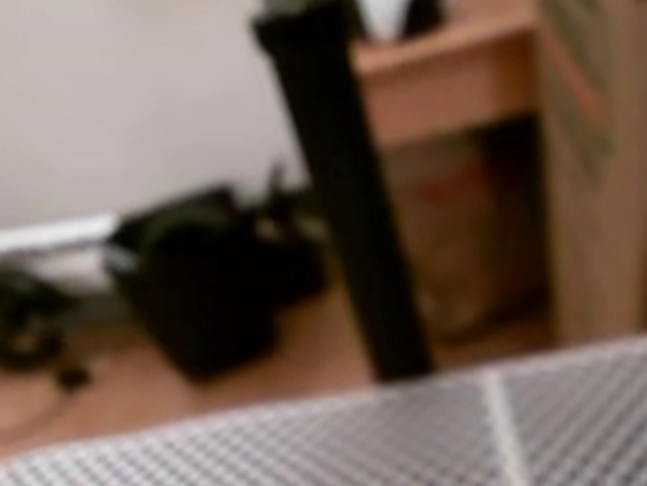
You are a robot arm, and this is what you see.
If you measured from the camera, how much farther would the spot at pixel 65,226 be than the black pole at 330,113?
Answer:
1.0 m.
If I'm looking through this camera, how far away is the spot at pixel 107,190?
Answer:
Close to 1.3 m.
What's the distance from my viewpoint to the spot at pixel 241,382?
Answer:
Its depth is about 1.3 m.
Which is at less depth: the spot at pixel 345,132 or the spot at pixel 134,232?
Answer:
The spot at pixel 345,132 is closest.
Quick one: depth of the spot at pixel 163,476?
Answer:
Roughly 0.4 m.
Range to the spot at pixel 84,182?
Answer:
About 1.3 m from the camera.
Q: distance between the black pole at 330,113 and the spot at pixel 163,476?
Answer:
Straight line: 0.2 m.
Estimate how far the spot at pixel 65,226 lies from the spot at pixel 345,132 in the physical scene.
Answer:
It's about 1.1 m.
